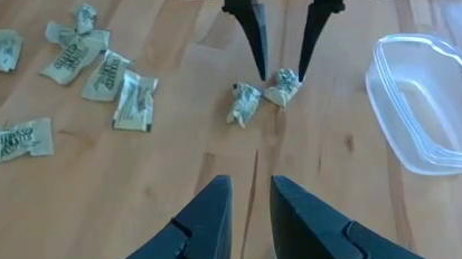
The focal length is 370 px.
(1) tool tip to the white sachet at (18, 141), distance please
Solution: 24.5 cm in a straight line.
